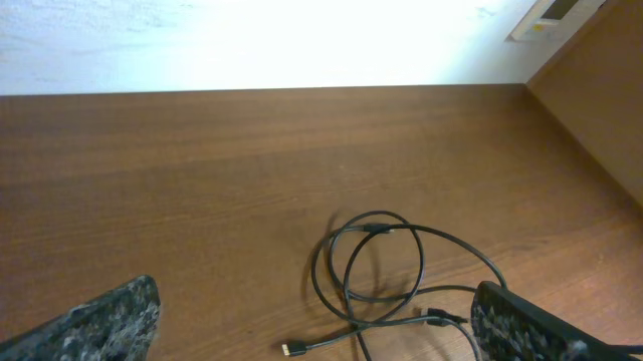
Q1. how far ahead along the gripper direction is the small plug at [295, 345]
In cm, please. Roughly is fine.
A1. 18

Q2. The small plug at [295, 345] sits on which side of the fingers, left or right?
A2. left

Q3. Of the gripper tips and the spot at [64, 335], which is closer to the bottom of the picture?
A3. the spot at [64, 335]

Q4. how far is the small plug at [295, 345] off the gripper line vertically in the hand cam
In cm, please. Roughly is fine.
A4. down by 26

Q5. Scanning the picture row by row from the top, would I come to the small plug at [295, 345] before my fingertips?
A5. no

